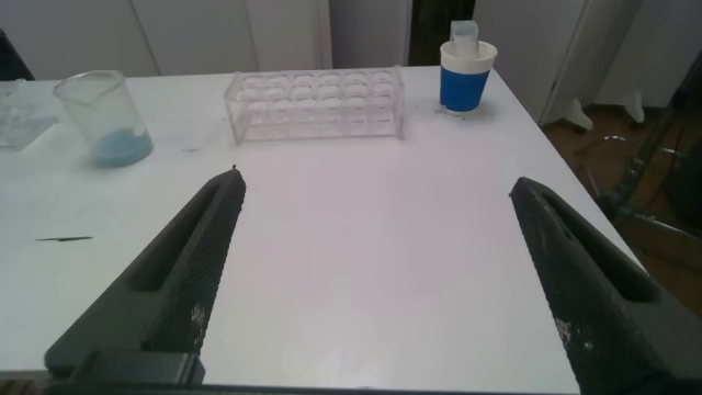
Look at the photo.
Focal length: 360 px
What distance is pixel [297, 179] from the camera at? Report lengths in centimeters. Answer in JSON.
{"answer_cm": 44.3}

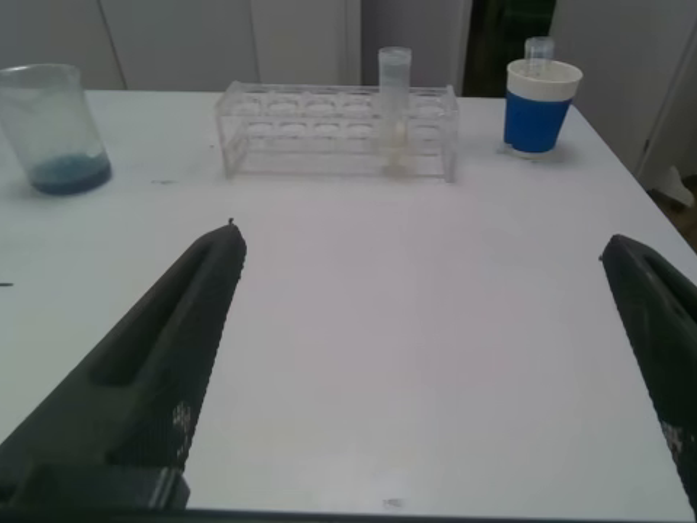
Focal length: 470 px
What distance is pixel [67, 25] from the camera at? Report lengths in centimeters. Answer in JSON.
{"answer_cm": 133.7}

